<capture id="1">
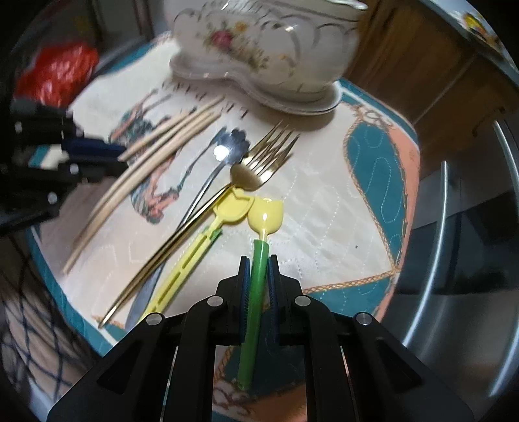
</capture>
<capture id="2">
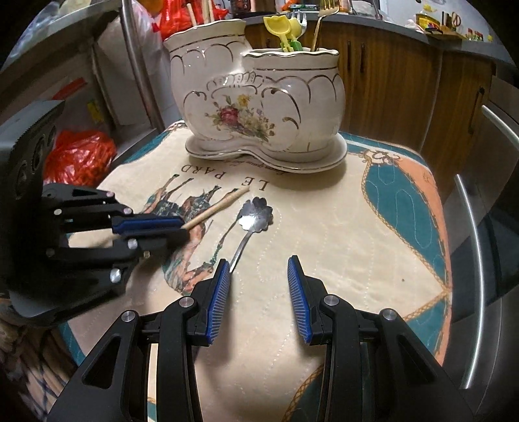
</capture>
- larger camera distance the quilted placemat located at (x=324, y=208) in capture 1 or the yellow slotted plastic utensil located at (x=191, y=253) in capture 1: quilted placemat
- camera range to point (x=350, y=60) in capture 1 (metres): 0.106
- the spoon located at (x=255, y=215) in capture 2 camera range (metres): 0.166
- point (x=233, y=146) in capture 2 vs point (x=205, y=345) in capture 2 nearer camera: point (x=205, y=345) in capture 2
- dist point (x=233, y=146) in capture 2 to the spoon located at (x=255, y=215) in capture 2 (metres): 0.082
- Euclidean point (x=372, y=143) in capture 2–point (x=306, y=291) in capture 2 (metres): 0.223
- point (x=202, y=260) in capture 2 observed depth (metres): 0.142
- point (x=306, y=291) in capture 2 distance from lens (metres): 0.090
